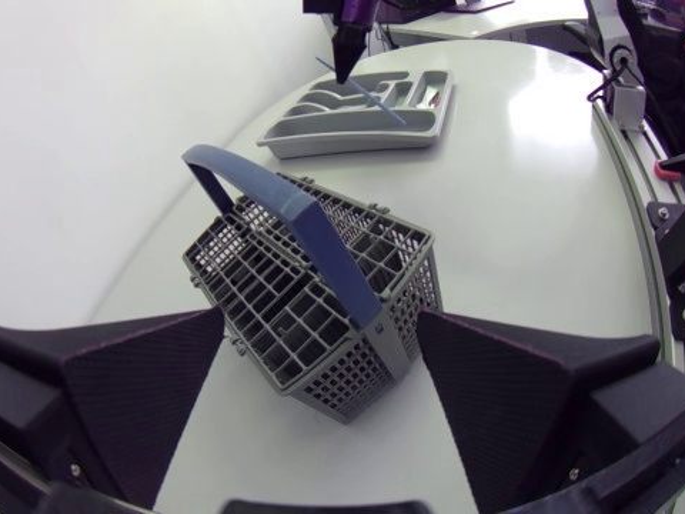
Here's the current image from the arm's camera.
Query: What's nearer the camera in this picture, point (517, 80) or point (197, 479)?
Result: point (197, 479)
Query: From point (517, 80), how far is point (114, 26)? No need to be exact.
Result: 924 mm
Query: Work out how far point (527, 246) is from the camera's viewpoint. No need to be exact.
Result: 317 mm
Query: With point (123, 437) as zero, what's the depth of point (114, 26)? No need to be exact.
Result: 419 mm
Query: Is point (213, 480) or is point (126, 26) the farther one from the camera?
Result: point (126, 26)
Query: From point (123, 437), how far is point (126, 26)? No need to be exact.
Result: 866 mm
